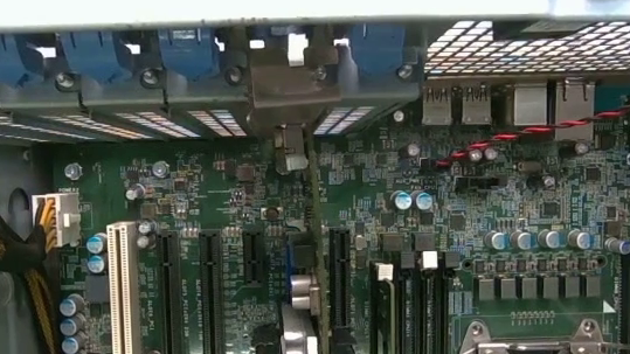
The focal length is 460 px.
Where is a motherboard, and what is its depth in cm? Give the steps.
Location: (473, 268)
Opposite edges: (63, 249), (622, 280)
Span in pixels = sqrt((622 - 63)^2 + (280 - 249)^2) = 560 px
Real span ≈ 27.3 cm
Distance from the camera = focal length * real span / span in pixels = 460 * 27.3 / 560 = 22.4 cm
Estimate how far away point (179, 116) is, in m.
0.135
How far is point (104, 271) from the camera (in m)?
0.217
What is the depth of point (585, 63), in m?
0.171
